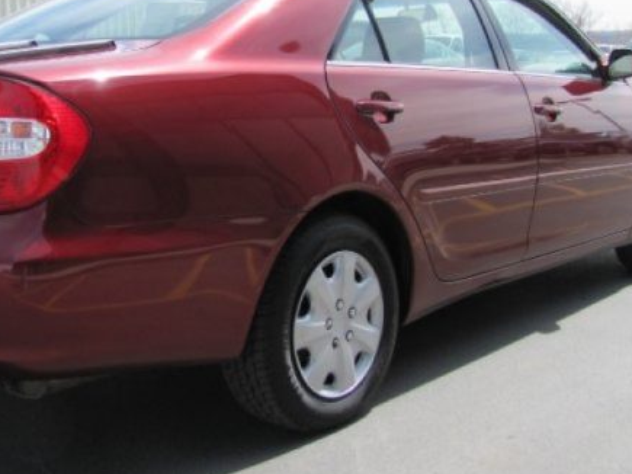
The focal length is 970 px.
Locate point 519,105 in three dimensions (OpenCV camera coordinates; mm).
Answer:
(850, -555, 4154)

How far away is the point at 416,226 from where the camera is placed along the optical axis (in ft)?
11.6

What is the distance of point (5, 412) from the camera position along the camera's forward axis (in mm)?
3478

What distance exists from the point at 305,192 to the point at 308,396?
678mm

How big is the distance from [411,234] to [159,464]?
3.94 feet

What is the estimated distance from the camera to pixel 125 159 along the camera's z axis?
2.57 metres

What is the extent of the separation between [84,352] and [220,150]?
2.28ft

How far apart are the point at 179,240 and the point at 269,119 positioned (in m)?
0.50

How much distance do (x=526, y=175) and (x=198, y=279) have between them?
6.20 ft

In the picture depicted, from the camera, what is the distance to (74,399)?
3.64 metres

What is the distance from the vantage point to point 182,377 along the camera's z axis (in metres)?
3.91

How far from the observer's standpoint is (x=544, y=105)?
170 inches

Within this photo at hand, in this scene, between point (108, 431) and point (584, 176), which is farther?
point (584, 176)

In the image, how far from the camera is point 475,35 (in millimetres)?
4139

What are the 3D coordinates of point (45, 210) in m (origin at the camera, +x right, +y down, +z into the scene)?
(-0.70, -0.07, 2.45)

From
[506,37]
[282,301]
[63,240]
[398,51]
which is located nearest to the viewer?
[63,240]

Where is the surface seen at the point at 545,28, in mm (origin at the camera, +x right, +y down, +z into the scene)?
(1091, -998, 4712)

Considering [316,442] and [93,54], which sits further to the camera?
[316,442]

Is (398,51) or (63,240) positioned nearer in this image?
(63,240)

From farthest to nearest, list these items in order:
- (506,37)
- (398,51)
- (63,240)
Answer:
(506,37), (398,51), (63,240)

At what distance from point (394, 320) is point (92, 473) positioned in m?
1.19

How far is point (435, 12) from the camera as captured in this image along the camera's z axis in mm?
3951

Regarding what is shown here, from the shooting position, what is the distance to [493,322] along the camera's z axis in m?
4.76
